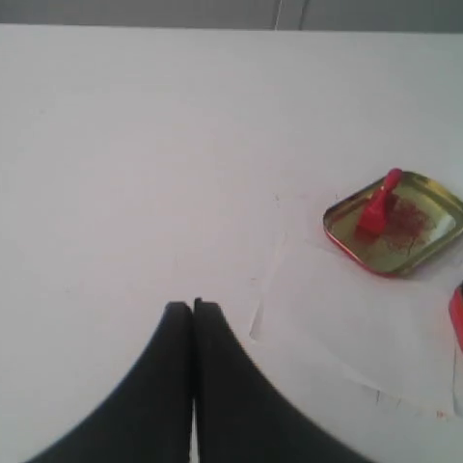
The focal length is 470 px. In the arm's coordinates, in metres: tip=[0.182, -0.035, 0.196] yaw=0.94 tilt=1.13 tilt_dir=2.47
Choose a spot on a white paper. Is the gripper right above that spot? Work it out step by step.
White paper: at (383, 330)
Going straight down, the gripper lands: below the picture
Offset right in the picture ≈ 0.162 m
Offset up in the picture ≈ 0.121 m
Picture right, in the arm's axes = (cos(yaw), sin(yaw)) = (cos(0.94), sin(0.94)) = (0.590, 0.808)
Picture up, in the arm's axes = (-sin(yaw), cos(yaw)) = (-0.808, 0.590)
Move = offset right × picture right + offset up × picture up = 0.162 × (0.590, 0.808) + 0.121 × (-0.808, 0.590) = (-0.002, 0.202) m
Target = tip + move = (0.182, -0.035) + (-0.002, 0.202) = (0.180, 0.167) m
Distance to move = √((-0.002)² + 0.202²) = 0.202 m
Lined up (within 0.02 m)? 0.202 ≥ 0.02, so no
